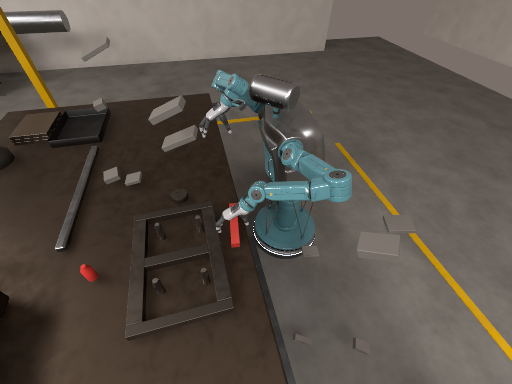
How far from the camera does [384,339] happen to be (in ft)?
5.157

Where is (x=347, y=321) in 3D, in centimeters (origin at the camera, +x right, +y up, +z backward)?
(59.8, -84.7, -164.4)

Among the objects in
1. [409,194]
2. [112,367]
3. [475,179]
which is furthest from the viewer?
[475,179]

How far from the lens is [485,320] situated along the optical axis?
64.94 inches

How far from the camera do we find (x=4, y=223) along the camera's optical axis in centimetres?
110.9

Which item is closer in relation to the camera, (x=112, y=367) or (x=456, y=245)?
(x=112, y=367)

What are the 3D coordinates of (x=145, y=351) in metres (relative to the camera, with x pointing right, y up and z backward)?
(-0.339, -0.490, -0.772)

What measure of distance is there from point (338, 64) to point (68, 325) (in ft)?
18.471

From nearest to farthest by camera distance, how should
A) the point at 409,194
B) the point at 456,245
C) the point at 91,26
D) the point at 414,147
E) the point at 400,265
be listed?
the point at 400,265 < the point at 456,245 < the point at 409,194 < the point at 414,147 < the point at 91,26

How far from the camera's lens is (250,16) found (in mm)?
4848

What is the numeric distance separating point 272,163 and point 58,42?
533.5cm

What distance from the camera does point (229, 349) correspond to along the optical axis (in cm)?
77.8

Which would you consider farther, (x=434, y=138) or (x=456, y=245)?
(x=434, y=138)

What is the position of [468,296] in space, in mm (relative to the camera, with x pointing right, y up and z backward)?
(1494, -735, -1768)

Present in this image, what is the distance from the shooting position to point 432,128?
334.7 cm

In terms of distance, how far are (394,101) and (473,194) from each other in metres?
2.010

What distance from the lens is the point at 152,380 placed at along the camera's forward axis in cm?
72.2

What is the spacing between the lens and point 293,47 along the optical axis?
5.437m

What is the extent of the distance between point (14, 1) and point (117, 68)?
156.6 cm

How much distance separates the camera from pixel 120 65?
4.859 metres

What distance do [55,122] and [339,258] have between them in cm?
220.5

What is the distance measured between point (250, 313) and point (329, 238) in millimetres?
1396
